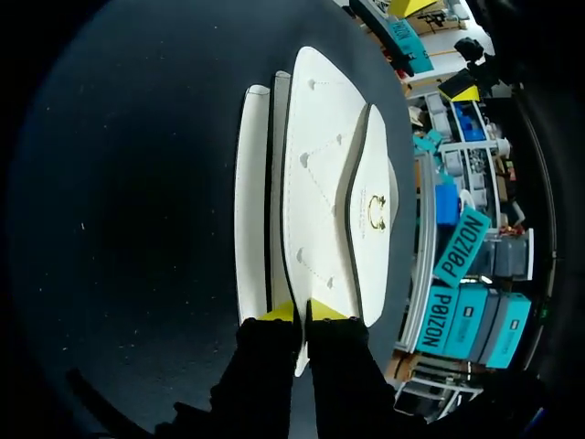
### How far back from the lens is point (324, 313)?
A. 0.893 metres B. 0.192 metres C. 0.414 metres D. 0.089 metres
D. 0.089 metres

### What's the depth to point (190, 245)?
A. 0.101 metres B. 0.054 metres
A. 0.101 metres

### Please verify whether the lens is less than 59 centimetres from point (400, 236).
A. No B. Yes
B. Yes

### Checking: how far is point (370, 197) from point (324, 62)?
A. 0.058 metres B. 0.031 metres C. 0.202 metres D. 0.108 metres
D. 0.108 metres

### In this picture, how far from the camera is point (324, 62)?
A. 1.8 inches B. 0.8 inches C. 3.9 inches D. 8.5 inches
C. 3.9 inches

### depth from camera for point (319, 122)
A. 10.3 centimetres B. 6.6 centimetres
A. 10.3 centimetres

